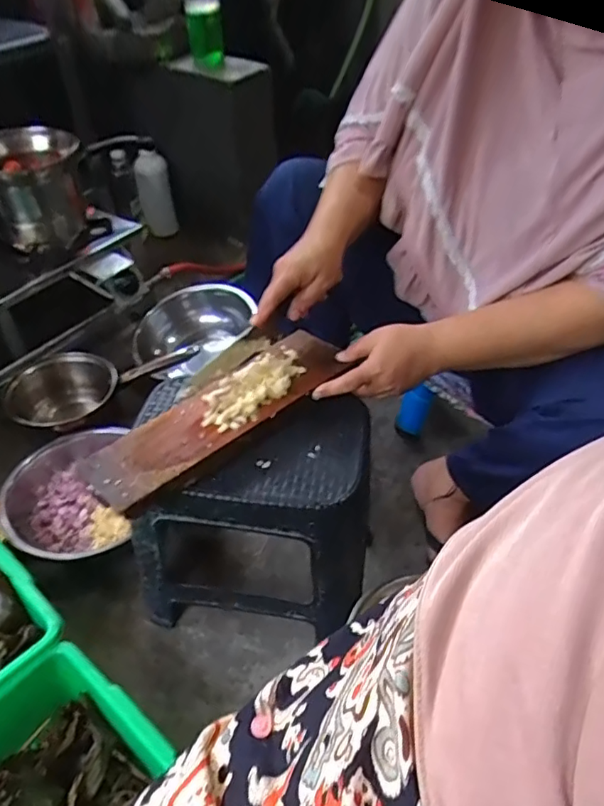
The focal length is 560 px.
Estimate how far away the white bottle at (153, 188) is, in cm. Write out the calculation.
Edge pixels: (146, 149), (163, 238)
True size: about 24.9 cm
Size in the image = sqrt((163 - 146)^2 + (238 - 149)^2) = 91 px
Depth = focal length * true size / size in the image = 560 * 24.9 / 91 = 153.2 cm
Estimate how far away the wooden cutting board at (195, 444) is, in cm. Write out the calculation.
Edge pixels: (94, 494), (335, 348)
True size: about 33.0 cm
Size in the image = sqrt((335 - 94)^2 + (494 - 348)^2) = 282 px
Depth = focal length * true size / size in the image = 560 * 33.0 / 282 = 65.5 cm
